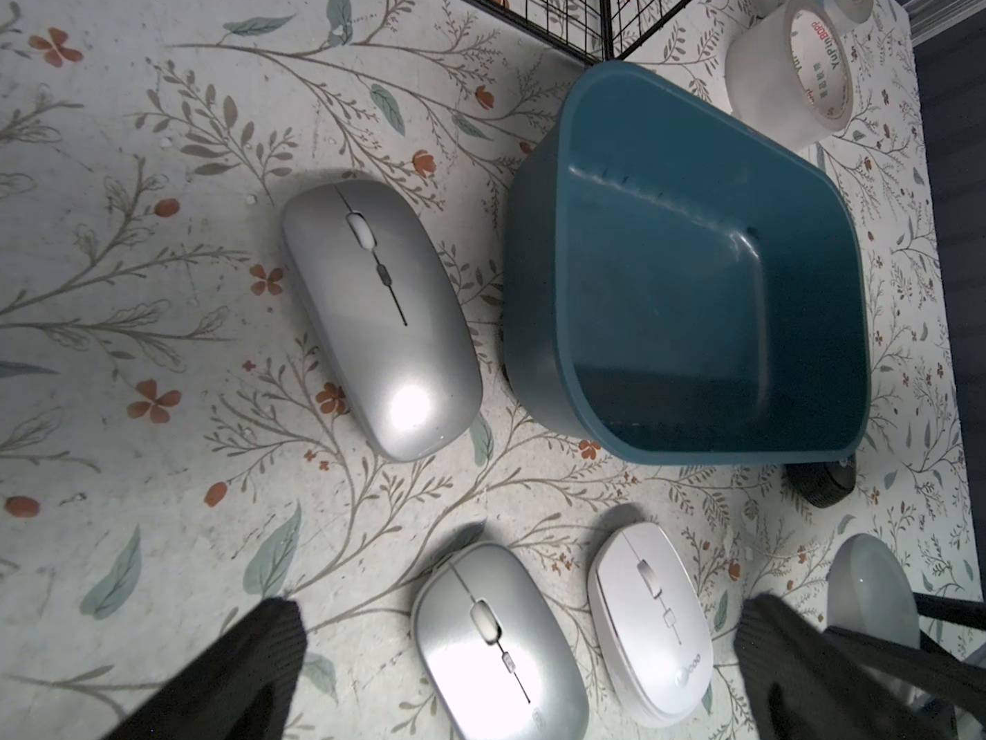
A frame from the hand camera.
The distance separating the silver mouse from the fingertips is 4.5 inches.
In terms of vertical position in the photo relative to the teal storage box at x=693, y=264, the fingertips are further down.
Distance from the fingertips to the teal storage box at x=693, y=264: 10.5 inches.
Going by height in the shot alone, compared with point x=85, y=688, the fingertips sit higher.
